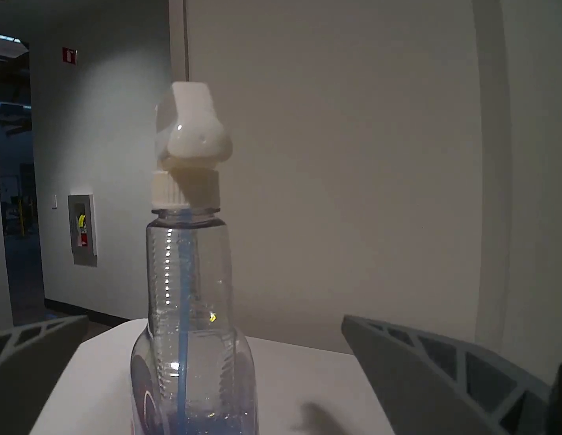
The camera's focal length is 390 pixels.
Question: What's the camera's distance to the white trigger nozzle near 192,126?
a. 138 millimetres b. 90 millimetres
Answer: a. 138 millimetres

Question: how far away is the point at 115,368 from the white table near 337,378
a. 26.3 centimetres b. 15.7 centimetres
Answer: a. 26.3 centimetres

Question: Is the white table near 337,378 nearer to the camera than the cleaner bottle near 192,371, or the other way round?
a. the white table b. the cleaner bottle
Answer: b. the cleaner bottle

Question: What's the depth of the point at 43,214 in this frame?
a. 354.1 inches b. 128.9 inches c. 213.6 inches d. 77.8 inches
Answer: b. 128.9 inches

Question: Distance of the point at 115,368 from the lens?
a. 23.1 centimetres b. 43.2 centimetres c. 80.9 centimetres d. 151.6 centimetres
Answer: b. 43.2 centimetres

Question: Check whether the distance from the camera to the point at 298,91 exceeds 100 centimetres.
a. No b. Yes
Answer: a. No

